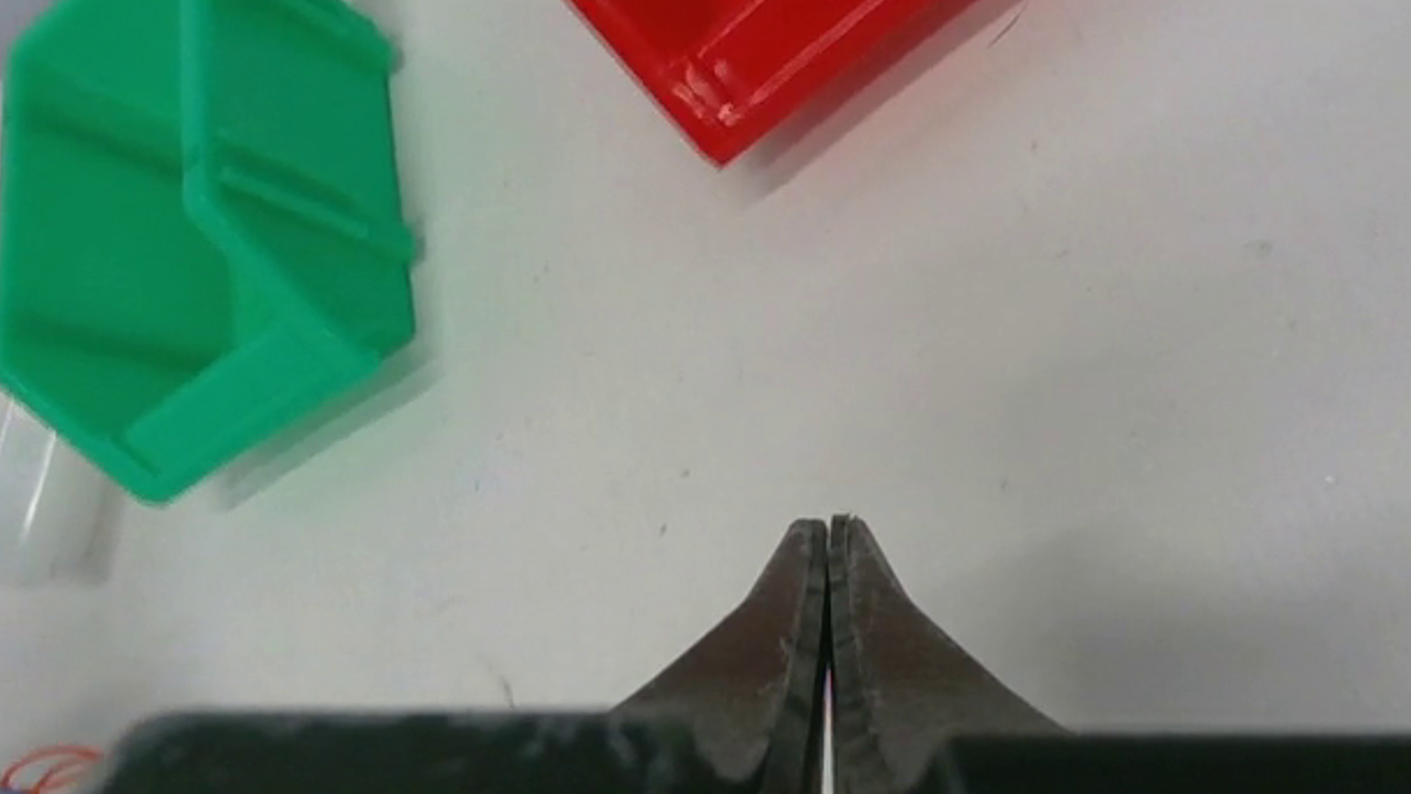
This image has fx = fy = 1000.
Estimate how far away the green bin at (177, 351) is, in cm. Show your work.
True span ≈ 17.7 cm
Opposite edges: (10, 389), (374, 31)
Span in pixels = √((374 − 10)² + (389 − 31)²) = 511 px
Distance from the camera = focal length × true span / span in pixels = 1000 × 17.7 / 511 = 34.6 cm
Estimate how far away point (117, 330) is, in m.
0.366
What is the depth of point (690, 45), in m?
0.251
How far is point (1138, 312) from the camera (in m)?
0.227
